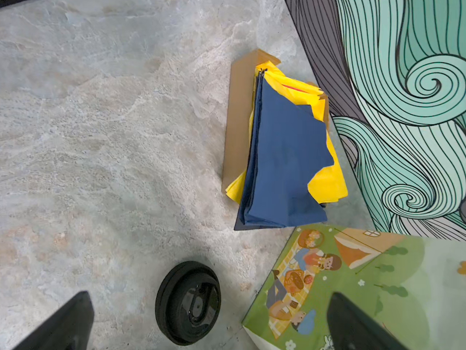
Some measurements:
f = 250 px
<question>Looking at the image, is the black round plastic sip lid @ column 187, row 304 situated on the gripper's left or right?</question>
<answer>Left.</answer>
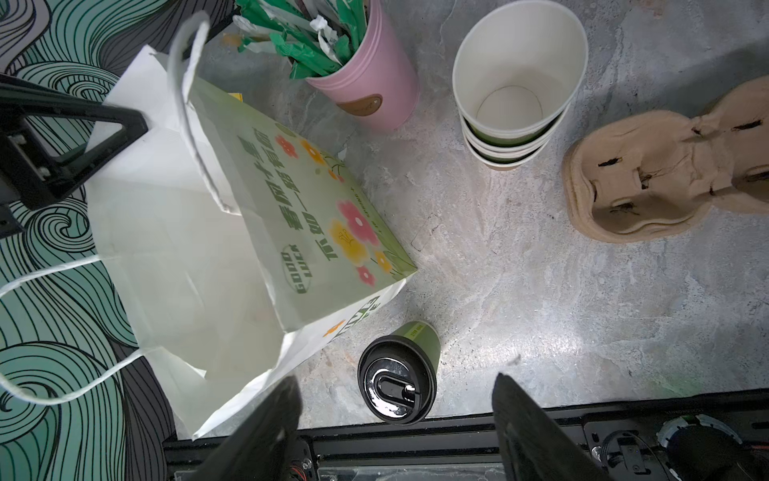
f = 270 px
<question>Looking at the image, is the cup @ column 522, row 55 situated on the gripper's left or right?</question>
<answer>Right.</answer>
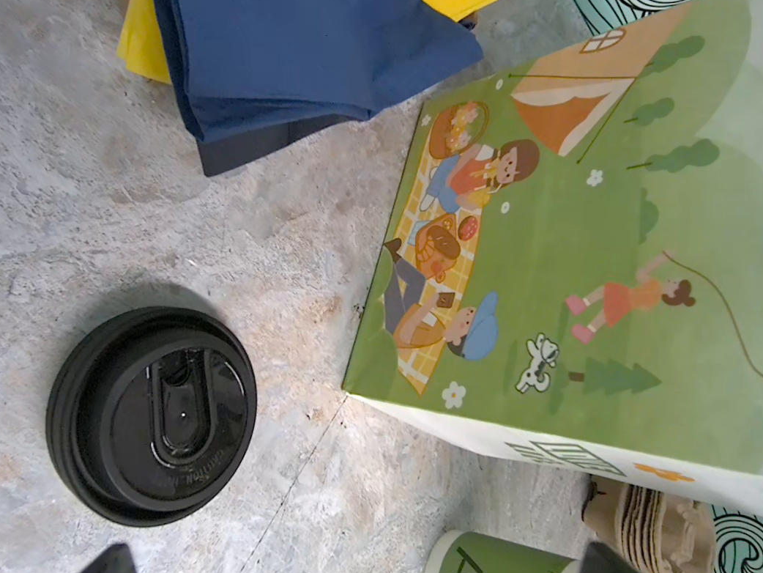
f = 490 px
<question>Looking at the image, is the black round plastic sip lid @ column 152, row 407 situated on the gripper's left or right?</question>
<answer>Left.</answer>
